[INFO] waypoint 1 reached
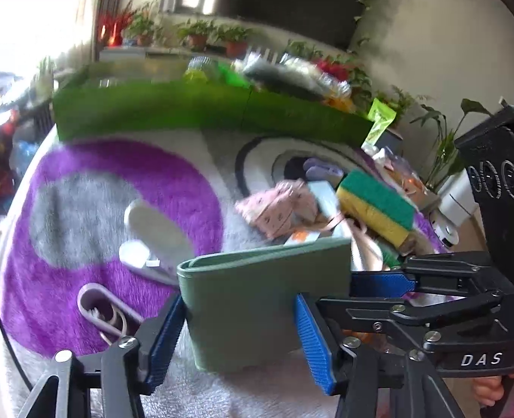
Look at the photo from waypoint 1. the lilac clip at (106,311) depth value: 112 millimetres
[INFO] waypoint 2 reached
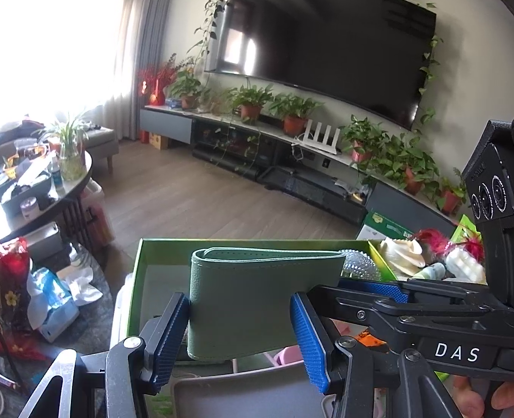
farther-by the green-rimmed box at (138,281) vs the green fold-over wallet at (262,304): 54 millimetres
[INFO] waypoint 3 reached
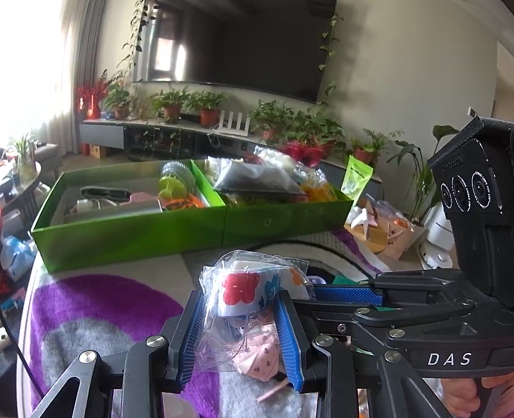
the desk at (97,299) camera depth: 208 millimetres
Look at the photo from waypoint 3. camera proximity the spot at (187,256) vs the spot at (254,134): the spot at (187,256)
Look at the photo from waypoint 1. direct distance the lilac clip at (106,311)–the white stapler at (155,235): 59 millimetres
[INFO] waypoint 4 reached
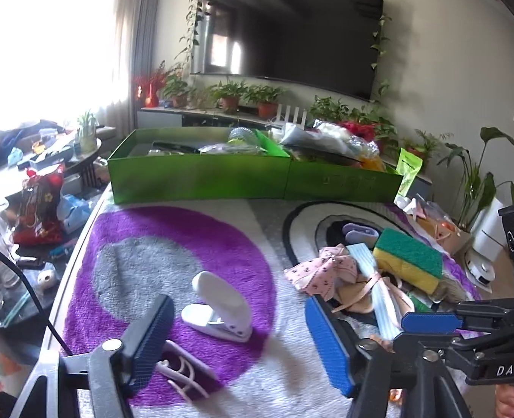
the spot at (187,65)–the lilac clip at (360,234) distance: 2310 millimetres
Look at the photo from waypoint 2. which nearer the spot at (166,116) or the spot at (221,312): the spot at (221,312)
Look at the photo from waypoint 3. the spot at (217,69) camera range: 1534 millimetres
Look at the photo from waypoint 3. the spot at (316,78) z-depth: 1414 millimetres
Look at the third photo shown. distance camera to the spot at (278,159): 414 millimetres
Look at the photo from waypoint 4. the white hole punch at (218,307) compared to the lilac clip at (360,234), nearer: the white hole punch
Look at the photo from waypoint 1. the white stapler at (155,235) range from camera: 125 millimetres
